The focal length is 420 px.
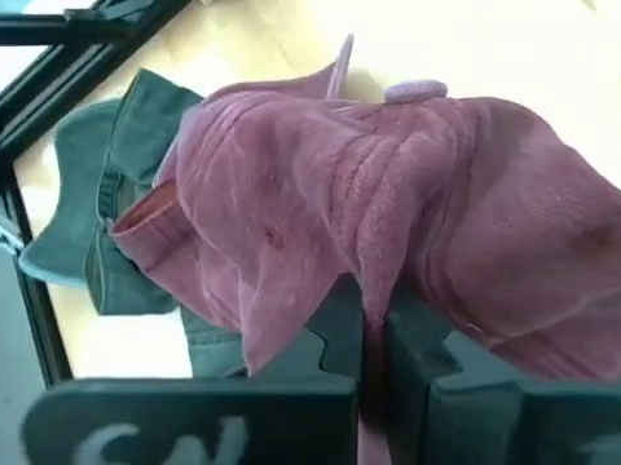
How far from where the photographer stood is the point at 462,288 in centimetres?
10.5

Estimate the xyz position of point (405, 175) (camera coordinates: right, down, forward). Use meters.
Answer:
(0.022, -0.013, 0.096)

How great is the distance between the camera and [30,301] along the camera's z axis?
458 mm

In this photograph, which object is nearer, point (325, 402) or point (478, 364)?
point (325, 402)

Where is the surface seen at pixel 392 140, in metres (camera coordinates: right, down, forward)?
(0.021, -0.023, 0.106)

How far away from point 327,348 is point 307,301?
4.6 centimetres

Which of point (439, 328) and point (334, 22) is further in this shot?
point (334, 22)

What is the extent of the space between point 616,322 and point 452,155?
0.206ft

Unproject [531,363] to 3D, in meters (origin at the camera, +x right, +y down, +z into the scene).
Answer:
(0.059, 0.035, 0.109)

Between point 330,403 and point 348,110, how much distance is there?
102 mm

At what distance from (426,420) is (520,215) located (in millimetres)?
63

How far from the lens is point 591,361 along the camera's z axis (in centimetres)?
10.8

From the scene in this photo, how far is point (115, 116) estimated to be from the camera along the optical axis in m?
0.406

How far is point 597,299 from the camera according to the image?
0.343 ft

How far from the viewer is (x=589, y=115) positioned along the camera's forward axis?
0.272 m

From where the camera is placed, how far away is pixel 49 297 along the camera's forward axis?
1.509 ft

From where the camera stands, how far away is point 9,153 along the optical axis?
0.526 metres

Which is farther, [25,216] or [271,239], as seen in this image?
[25,216]

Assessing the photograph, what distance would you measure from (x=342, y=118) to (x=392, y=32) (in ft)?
0.896

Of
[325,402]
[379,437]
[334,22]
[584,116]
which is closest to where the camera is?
[325,402]

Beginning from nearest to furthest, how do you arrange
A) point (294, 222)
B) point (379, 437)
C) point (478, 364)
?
point (478, 364) < point (379, 437) < point (294, 222)

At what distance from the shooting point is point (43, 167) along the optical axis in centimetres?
50.9

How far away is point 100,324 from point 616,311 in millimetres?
422
